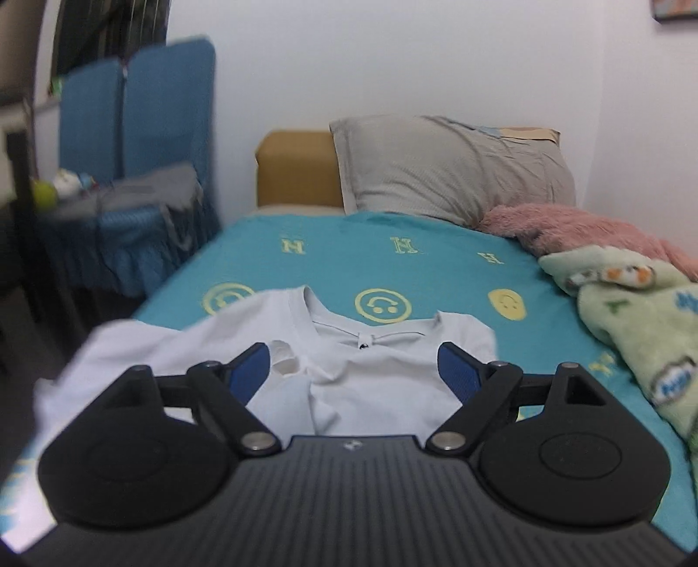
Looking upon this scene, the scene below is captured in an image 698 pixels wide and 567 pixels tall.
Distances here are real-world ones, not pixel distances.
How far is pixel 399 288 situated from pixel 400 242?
162mm

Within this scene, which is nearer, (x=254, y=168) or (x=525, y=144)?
(x=525, y=144)

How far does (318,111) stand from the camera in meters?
0.900

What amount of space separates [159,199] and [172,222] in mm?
72

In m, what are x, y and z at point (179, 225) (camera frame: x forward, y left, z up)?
(0.752, 0.454, 0.117)

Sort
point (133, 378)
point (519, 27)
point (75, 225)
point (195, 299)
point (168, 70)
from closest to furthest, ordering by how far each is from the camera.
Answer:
point (133, 378) → point (195, 299) → point (75, 225) → point (519, 27) → point (168, 70)

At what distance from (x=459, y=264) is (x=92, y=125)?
132.9cm

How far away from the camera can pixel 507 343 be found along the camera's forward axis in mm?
383

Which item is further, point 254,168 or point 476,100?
point 254,168

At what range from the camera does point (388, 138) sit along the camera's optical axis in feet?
2.479

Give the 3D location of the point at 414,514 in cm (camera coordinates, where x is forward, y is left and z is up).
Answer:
(3.9, -0.9, -3.8)

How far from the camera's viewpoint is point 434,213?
28.59 inches

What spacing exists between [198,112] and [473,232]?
916 millimetres

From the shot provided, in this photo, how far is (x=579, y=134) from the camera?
85.1cm

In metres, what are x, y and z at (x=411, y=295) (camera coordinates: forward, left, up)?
(0.459, -0.082, -0.036)

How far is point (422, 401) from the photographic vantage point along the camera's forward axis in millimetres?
245

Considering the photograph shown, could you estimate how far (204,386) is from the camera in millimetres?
74

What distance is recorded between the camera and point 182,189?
2.582 ft

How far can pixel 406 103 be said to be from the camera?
2.853 feet

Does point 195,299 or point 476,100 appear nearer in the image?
point 195,299

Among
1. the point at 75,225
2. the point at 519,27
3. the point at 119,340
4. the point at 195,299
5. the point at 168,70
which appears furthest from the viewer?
the point at 168,70

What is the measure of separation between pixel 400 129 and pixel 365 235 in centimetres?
33.3

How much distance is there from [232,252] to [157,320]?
0.205 metres
